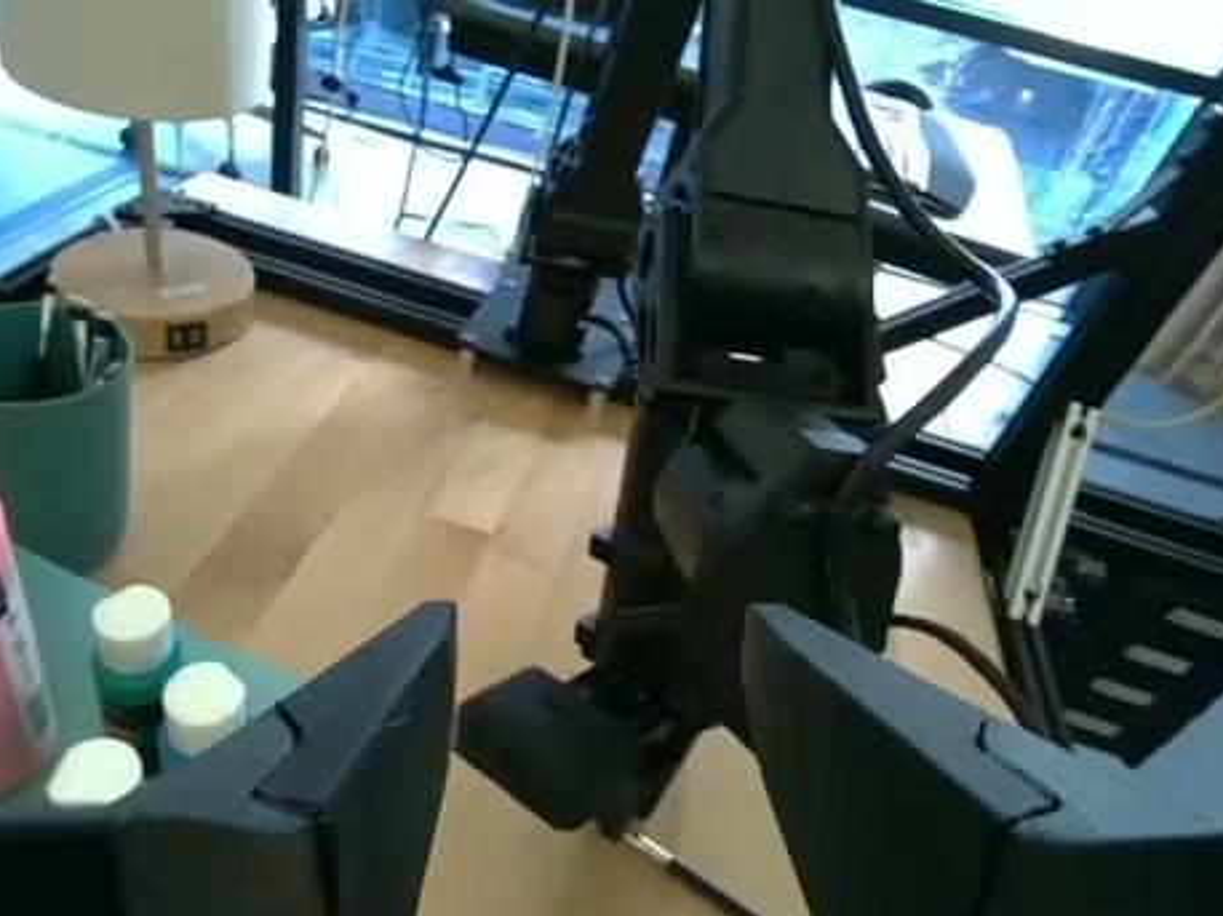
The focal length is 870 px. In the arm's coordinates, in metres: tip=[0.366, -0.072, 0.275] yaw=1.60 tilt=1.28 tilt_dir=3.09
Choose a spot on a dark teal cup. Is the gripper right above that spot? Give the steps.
Dark teal cup: pixel (38, 423)
Spot straight below the gripper: below the image
Error right in the image: about -0.182 m
Error up in the image: about 0.236 m
Image right, in the arm's axes = (cos(yaw), sin(yaw)) = (cos(1.60), sin(1.60)) = (-0.029, 1.000)
Image up, in the arm's axes = (-sin(yaw), cos(yaw)) = (-1.000, -0.029)
Move = error right * image right + error up * image up = -0.182 * (-0.029, 1.000) + 0.236 * (-1.000, -0.029) = (-0.231, -0.189) m
Goal = tip + move = (0.366, -0.072) + (-0.231, -0.189) = (0.135, -0.261) m
Length of the move = sqrt((-0.231)^2 + (-0.189)^2) = 0.298 m
Lined up (within 0.02 m)? 0.298 >= 0.02, so no
